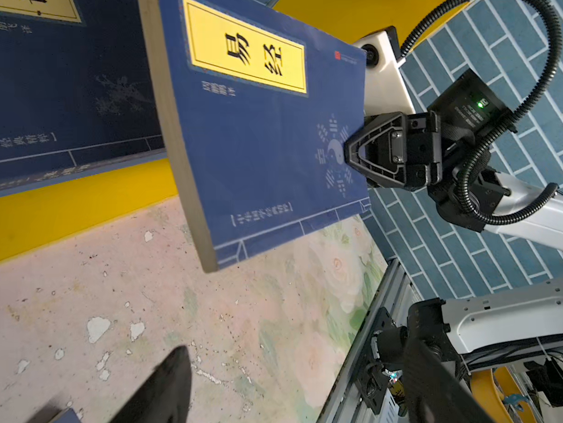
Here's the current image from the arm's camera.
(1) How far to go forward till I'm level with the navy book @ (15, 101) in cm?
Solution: about 10.1 cm
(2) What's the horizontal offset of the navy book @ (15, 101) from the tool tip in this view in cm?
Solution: 14.4 cm left
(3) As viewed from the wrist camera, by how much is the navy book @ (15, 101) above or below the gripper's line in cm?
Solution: 4.9 cm up
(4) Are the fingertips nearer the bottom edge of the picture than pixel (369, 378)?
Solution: no
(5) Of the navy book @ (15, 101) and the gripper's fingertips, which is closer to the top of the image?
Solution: the navy book @ (15, 101)
